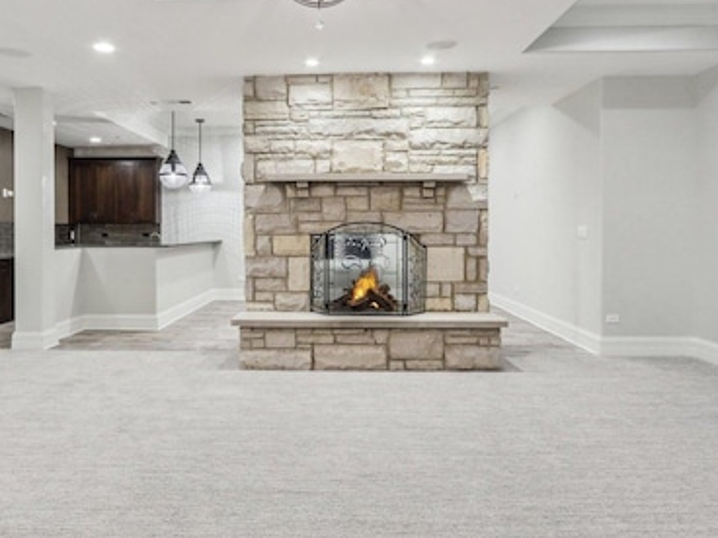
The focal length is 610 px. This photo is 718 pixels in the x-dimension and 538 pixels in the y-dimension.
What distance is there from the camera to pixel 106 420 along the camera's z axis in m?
3.59

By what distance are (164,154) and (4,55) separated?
531 cm

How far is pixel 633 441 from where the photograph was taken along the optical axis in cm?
345

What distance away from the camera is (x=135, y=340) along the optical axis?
631 centimetres

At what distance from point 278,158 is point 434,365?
2.18m

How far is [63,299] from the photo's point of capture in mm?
6495

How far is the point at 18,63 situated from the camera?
4.83 metres

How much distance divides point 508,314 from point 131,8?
604cm

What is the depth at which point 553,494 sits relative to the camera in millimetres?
2742

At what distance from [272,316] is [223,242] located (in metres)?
5.42

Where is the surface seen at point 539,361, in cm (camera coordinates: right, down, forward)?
(153, 78, 547)

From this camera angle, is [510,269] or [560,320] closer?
[560,320]

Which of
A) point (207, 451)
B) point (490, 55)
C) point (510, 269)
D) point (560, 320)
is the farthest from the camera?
point (510, 269)

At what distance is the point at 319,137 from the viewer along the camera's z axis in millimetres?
5241

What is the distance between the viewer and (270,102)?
5247 mm

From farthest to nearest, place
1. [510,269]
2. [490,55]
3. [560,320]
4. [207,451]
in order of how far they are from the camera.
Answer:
[510,269] > [560,320] > [490,55] > [207,451]

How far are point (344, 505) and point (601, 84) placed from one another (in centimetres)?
466

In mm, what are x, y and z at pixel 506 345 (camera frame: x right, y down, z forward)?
(1409, 734, 6129)

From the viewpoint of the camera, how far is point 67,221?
9685mm

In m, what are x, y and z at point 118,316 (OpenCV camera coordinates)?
(-2.84, 0.55, 6.98)

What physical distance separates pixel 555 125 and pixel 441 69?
6.95 feet

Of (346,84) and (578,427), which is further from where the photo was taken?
(346,84)

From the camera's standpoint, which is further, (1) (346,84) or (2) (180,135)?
(2) (180,135)
